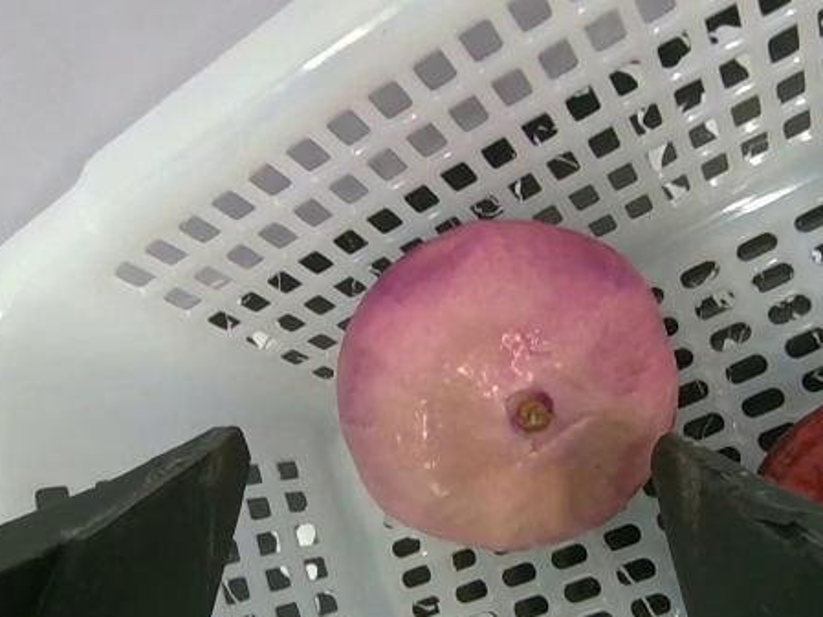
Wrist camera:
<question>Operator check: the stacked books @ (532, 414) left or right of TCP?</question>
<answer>not in view</answer>
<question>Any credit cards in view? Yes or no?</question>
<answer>no</answer>
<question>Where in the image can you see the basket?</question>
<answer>(92, 242)</answer>
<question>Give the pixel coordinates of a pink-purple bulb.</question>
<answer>(506, 381)</answer>
